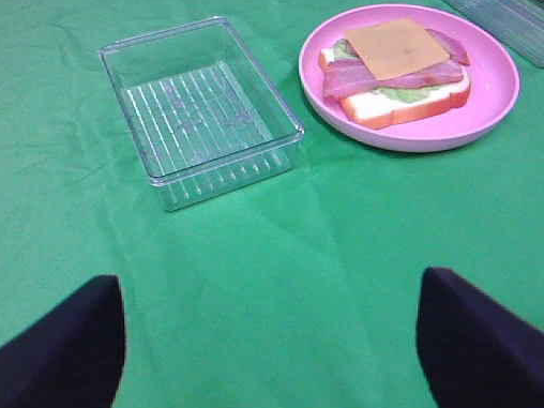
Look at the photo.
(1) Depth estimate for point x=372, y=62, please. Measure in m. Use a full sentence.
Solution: Point x=372, y=62 sits 0.515m from the camera.
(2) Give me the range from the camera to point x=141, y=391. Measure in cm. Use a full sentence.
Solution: In this image, the depth of point x=141, y=391 is roughly 35.6cm.
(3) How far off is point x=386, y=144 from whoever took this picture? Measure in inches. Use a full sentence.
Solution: Looking through the camera, point x=386, y=144 is about 18.4in away.
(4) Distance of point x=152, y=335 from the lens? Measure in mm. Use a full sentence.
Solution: Point x=152, y=335 sits 379mm from the camera.
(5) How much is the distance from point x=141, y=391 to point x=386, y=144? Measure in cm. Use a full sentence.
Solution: The Euclidean distance from point x=141, y=391 to point x=386, y=144 measures 27.9cm.
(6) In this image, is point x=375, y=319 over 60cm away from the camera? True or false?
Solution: False.
